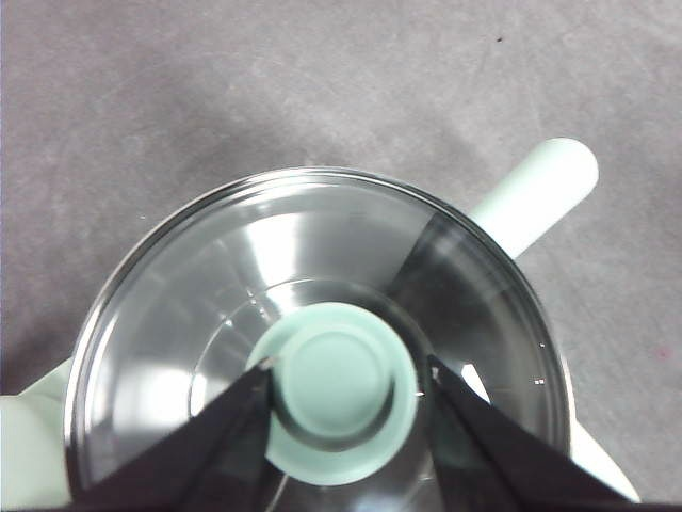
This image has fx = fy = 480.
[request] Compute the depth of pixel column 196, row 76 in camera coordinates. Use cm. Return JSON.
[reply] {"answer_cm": 36}
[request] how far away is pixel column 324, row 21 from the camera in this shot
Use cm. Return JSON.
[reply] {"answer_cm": 38}
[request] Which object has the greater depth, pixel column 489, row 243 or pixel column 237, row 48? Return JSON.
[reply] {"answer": "pixel column 237, row 48"}
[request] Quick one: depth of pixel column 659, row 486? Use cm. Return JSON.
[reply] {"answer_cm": 29}
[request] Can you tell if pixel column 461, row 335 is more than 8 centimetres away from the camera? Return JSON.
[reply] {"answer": true}
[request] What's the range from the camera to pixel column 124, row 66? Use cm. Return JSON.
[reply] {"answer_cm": 35}
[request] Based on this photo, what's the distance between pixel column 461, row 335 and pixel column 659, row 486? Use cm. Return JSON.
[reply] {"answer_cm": 20}
